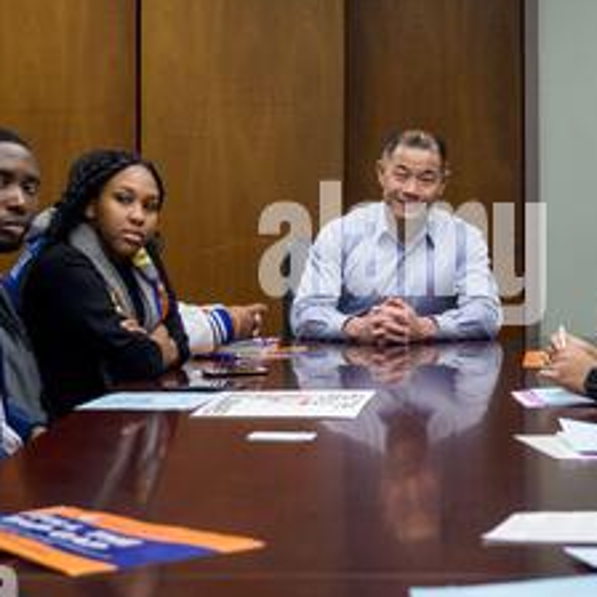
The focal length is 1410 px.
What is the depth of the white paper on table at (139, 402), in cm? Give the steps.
Opposite edges: (76, 408), (218, 394)
Actual size ≈ 28.8 cm
Apparent size = √((218 - 76)² + (408 - 394)²) = 143 px
Depth = focal length × actual size / apparent size = 1410 × 28.8 / 143 = 284.0 cm
